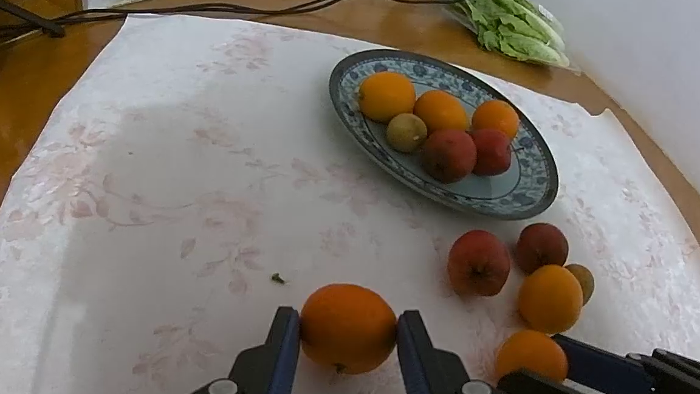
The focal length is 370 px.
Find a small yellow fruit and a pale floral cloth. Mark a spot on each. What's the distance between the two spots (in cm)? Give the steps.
Small yellow fruit: at (406, 130), depth ≈ 20.9 cm
Pale floral cloth: at (200, 166), depth ≈ 17.9 cm
Gap in the image plane ≈ 11.2 cm
Depth gap = 20.9 − 17.9 = 3.0 cm
Straight-line distance = √(gap in the image plane² + depth gap²) = √(11.2² + 3.0²) = 11.6 cm
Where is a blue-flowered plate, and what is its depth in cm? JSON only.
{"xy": [524, 190], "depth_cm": 23.3}
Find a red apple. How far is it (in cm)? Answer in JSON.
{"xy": [480, 259], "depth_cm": 15.8}
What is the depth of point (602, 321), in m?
0.191
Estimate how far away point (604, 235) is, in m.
0.248
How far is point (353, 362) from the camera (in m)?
0.116
